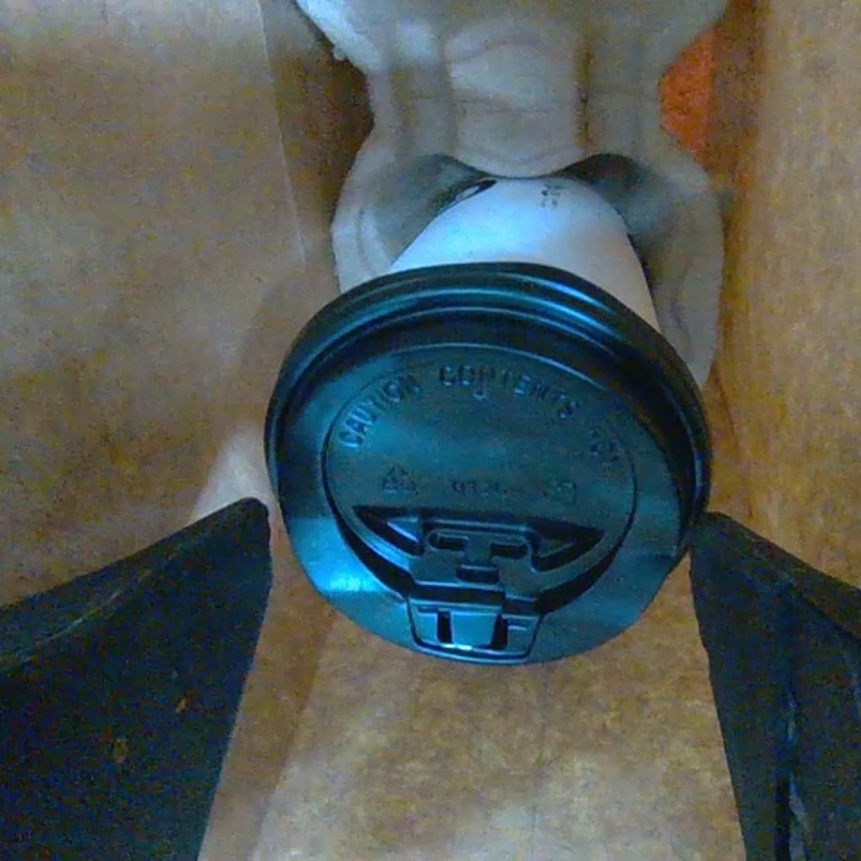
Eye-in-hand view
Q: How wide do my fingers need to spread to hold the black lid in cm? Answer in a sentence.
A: Side to side, the width of the black lid is about 7.8 centimeters.
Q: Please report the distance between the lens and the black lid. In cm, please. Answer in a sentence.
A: In camera coordinates, the black lid has a depth of 13.4 centimeters.
